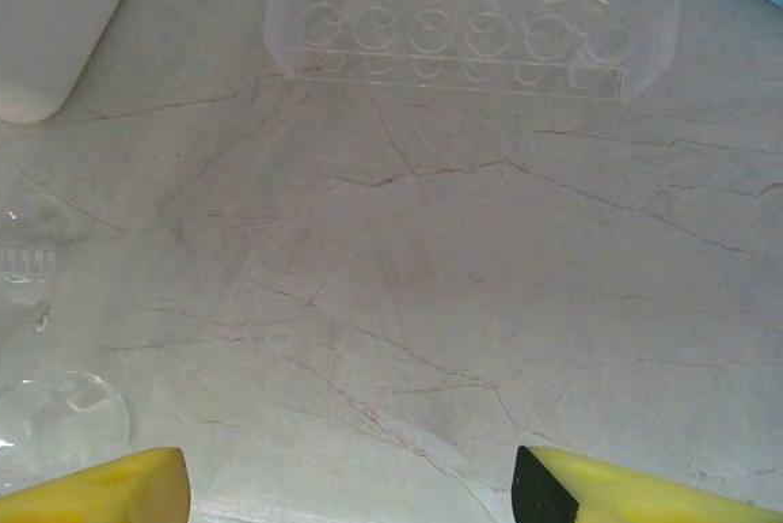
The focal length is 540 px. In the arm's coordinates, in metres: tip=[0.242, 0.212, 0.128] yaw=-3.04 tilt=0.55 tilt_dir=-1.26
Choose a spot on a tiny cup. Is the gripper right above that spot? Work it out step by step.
Tiny cup: pixel (22, 262)
Where the gripper would land: (387, 385)
Offset right in the image ≈ -0.159 m
Offset up in the image ≈ 0.051 m
Image right, in the arm's axes = (cos(yaw), sin(yaw)) = (cos(-3.04), sin(-3.04)) = (-0.995, -0.101)
Image up, in the arm's axes = (-sin(yaw), cos(yaw)) = (0.101, -0.995)
Move = offset right × image right + offset up × image up = -0.159 × (-0.995, -0.101) + 0.051 × (0.101, -0.995) = (0.163, -0.035) m
New position = tip + move = (0.242, 0.212) + (0.163, -0.035) = (0.405, 0.177) m
Length of the move = √(0.163² + (-0.035)²) = 0.167 m
Lined up (within 0.02 m)? 0.167 ≥ 0.02, so no
